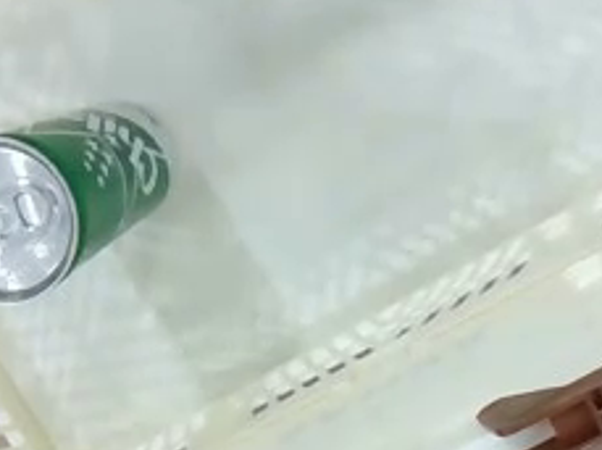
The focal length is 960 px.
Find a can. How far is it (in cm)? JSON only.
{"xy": [35, 198], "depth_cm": 27.6}
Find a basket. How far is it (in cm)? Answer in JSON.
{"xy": [571, 19], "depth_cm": 36.5}
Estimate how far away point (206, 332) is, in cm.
41.9
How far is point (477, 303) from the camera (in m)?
0.338
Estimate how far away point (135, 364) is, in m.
0.427
